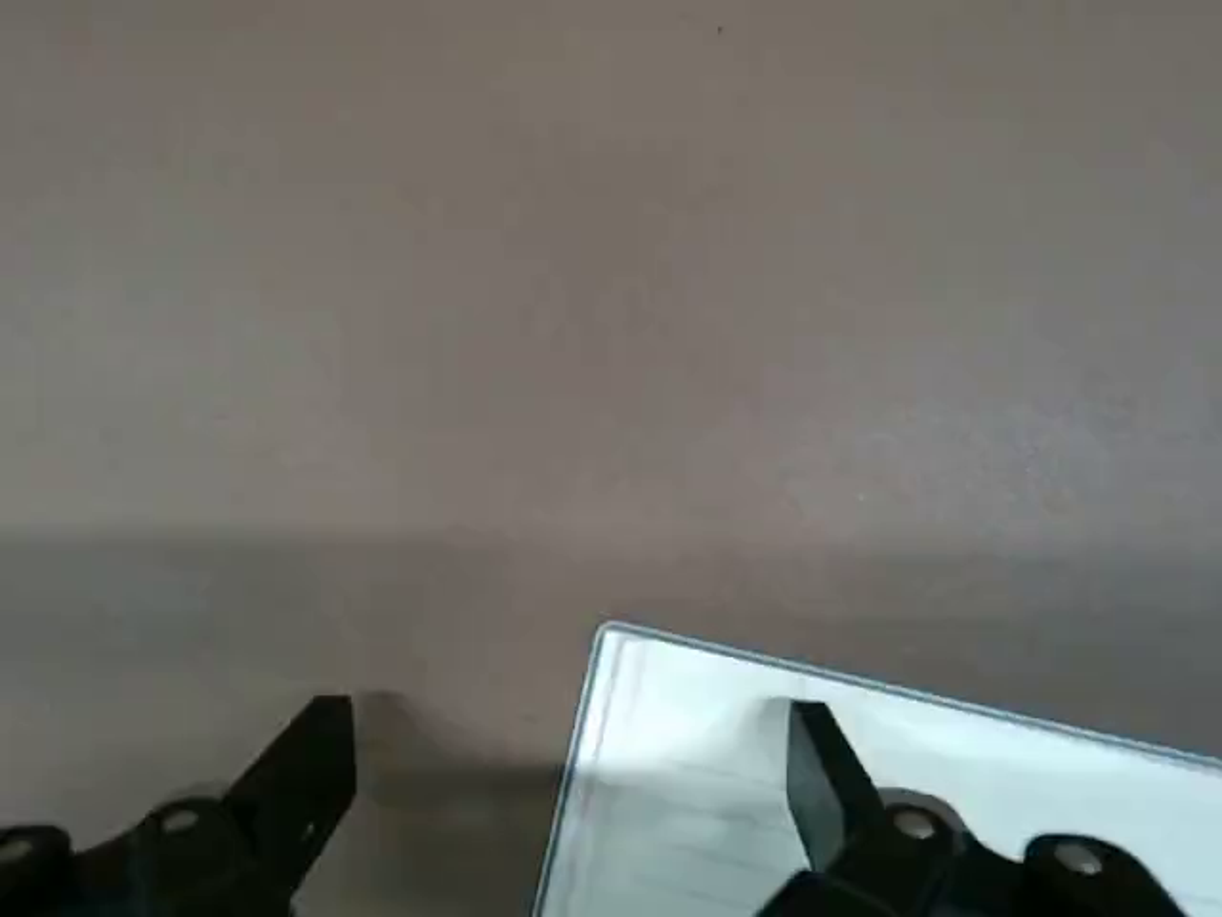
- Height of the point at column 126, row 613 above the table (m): 0.000
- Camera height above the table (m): 0.155
